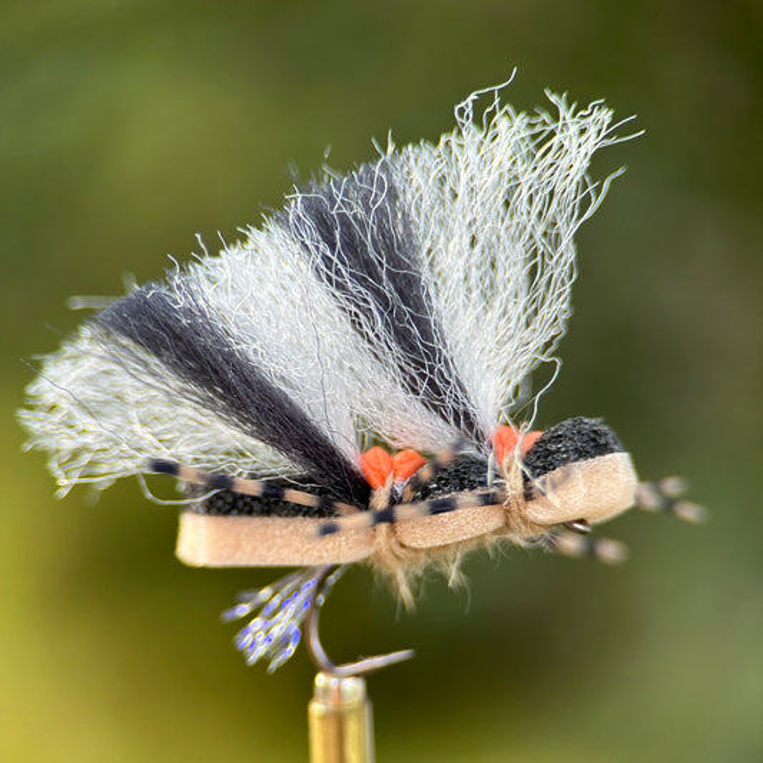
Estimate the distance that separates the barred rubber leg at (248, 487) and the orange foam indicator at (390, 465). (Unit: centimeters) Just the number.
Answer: 0.7
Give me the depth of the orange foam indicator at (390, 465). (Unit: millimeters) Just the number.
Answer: 54
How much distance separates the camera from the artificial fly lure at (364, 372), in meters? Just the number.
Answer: 0.054
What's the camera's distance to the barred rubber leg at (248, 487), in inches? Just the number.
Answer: 2.0
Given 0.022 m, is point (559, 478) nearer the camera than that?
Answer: no
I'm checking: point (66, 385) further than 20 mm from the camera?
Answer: yes
